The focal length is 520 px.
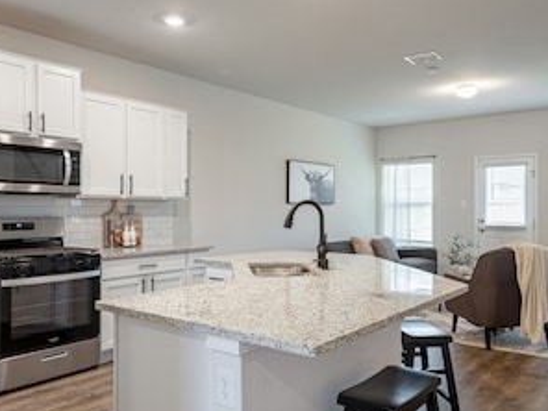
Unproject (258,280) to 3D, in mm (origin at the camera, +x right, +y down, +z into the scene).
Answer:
(-74, 372, 2596)

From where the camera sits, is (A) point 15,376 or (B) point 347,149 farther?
(B) point 347,149

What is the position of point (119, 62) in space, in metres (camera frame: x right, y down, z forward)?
(-1.39, -1.29, 4.78)

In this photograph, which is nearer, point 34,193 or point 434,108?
point 34,193

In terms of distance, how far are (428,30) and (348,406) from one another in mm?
3131

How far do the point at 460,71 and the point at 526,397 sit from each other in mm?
3123

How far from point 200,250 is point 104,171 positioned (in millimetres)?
1150

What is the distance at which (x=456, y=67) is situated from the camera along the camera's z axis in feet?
16.4

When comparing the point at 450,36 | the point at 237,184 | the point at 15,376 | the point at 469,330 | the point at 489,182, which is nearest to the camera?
the point at 15,376

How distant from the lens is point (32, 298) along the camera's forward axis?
3526 millimetres

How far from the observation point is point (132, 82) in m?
4.90

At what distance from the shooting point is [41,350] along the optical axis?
142 inches

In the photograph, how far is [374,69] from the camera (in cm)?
514

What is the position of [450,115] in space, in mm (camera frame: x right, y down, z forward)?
(2574, -1300, 7578)

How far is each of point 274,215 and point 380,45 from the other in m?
2.79

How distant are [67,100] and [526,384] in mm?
3870

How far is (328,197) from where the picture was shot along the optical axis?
7515 millimetres

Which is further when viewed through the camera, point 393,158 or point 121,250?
point 393,158

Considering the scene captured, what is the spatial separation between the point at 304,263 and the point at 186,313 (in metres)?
1.57

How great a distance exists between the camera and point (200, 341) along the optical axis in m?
1.70

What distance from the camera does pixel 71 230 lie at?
4.39 meters

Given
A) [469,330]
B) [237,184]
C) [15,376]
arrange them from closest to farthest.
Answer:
[15,376] → [469,330] → [237,184]

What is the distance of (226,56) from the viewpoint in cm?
470
